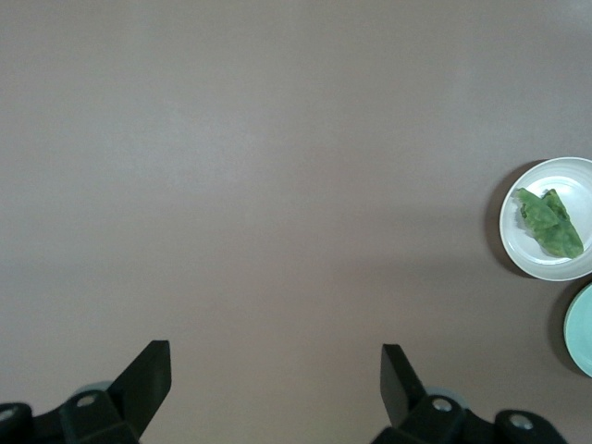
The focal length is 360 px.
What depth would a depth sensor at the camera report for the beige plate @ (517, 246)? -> 23.0 in
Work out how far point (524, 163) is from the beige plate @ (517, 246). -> 5.4 in
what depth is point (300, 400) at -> 25.5 in
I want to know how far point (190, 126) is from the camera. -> 23.2 in
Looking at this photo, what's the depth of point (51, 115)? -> 23.3 in
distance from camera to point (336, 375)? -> 25.2 in
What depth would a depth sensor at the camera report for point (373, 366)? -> 25.0 in
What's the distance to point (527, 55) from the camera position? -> 22.0 in
